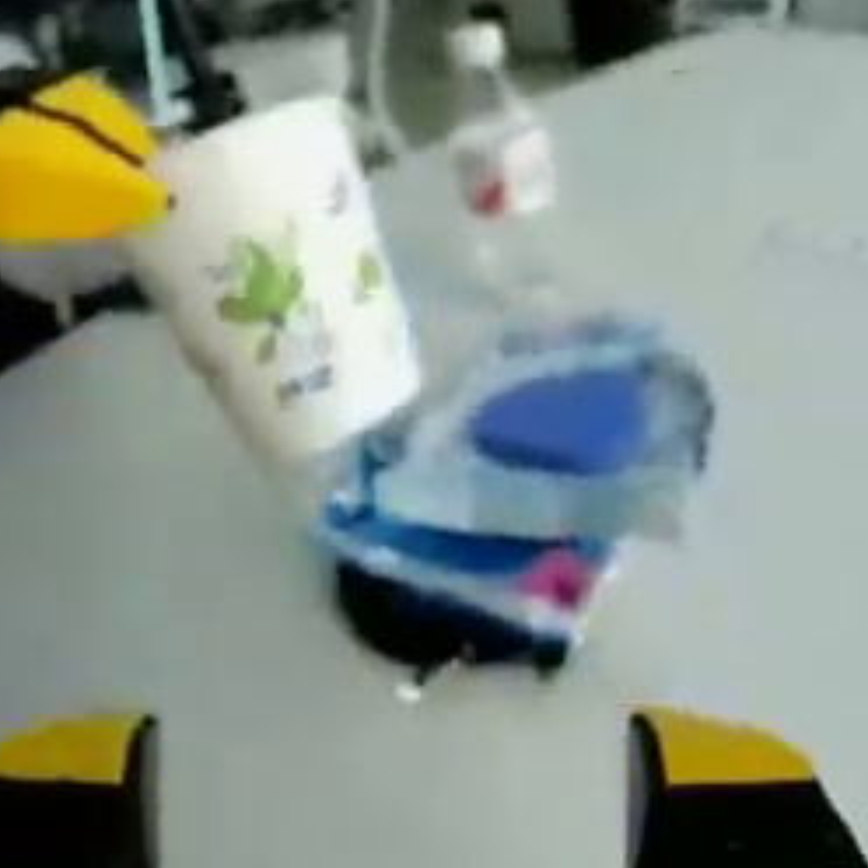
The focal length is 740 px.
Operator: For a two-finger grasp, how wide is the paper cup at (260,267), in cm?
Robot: ~6 centimetres
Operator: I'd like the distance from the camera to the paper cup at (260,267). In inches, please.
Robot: ~7 inches
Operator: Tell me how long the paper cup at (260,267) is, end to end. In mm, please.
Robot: ~82 millimetres
